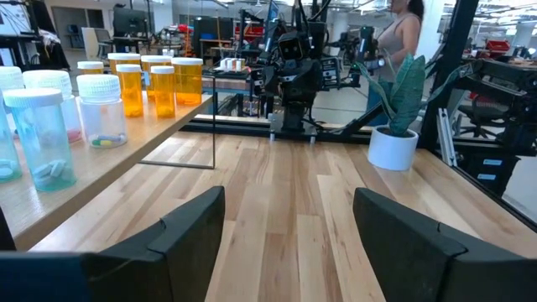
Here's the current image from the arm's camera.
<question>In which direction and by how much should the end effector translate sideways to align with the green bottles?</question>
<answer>Left 0.148 m</answer>
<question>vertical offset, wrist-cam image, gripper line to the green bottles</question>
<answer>Up 0.008 m</answer>
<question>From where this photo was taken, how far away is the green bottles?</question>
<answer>Around 0.162 m</answer>
